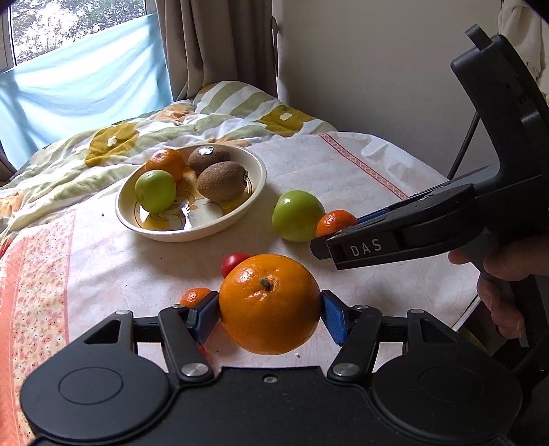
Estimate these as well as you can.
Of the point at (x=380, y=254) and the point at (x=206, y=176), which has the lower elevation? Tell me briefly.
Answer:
It's the point at (x=206, y=176).
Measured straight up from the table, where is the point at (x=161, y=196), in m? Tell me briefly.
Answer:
It's 0.03 m up.
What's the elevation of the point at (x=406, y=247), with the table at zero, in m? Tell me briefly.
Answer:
It's 0.13 m up.
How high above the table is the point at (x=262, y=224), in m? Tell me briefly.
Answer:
It's 0.00 m up.
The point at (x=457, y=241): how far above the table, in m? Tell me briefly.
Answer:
It's 0.14 m up.
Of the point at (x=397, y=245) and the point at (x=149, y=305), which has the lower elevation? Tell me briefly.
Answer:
The point at (x=149, y=305) is lower.
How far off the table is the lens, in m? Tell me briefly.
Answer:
It's 0.21 m up.
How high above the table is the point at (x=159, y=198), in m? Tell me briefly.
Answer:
It's 0.03 m up.
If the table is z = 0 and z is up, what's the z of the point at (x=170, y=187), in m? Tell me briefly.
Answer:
It's 0.04 m up.
